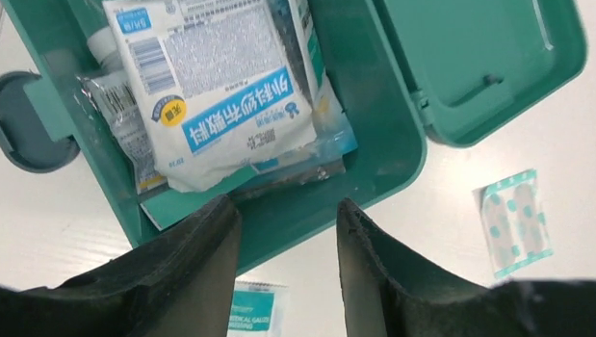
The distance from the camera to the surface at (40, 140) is 198 millimetres.
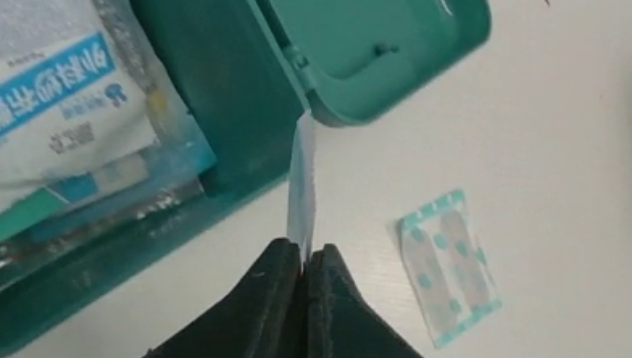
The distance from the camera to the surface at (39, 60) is 271 millimetres.
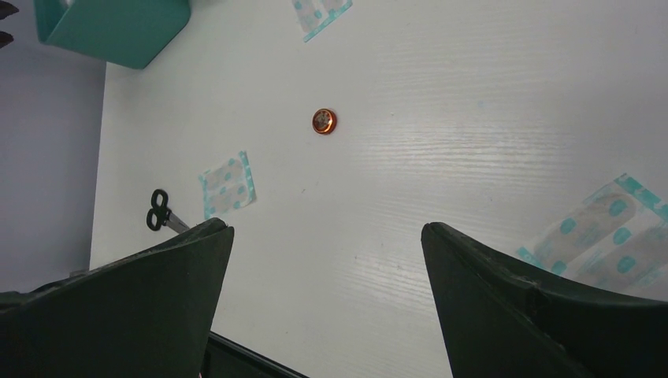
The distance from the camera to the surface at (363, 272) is 325 millimetres.
